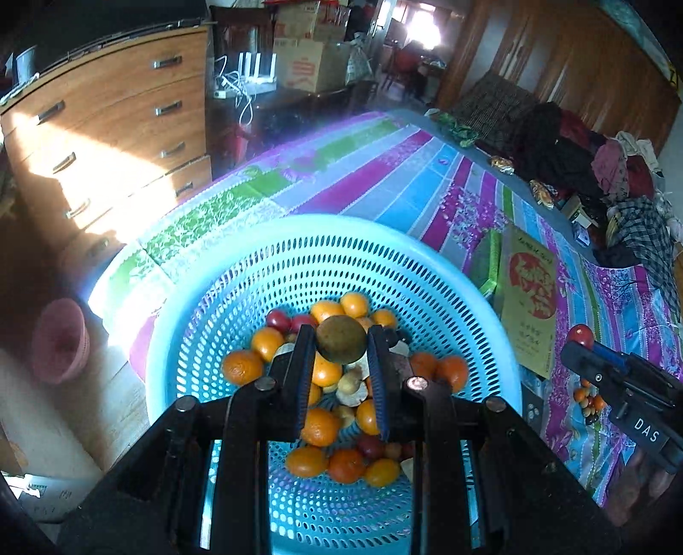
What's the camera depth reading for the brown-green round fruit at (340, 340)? The brown-green round fruit at (340, 340) sits about 111 mm away.
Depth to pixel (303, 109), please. 1214 mm, roughly.
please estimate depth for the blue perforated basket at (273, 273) Looks like 280 mm.
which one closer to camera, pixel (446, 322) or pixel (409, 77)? Pixel (446, 322) is closer to the camera.
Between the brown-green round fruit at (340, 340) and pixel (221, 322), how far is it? roughly 169 mm
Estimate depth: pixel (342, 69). Its depth is about 1319 mm.
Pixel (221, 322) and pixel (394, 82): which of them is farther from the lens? pixel (394, 82)
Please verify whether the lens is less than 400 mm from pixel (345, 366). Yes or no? yes
